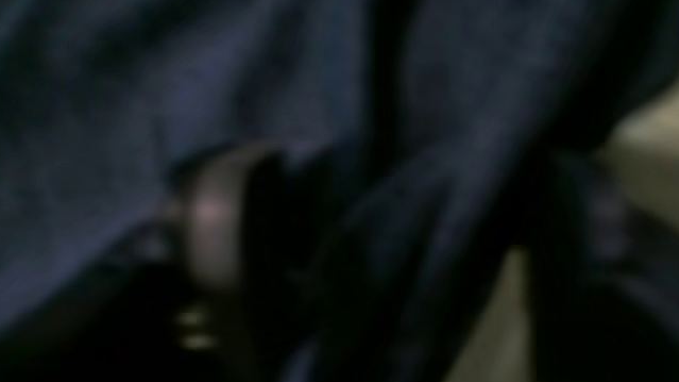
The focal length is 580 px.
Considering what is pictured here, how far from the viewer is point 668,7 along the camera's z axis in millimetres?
97

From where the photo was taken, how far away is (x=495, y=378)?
10.2cm

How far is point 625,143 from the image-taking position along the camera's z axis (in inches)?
3.87

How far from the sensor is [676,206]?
0.09 meters

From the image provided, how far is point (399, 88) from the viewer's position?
111mm

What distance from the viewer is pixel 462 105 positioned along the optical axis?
0.11 metres
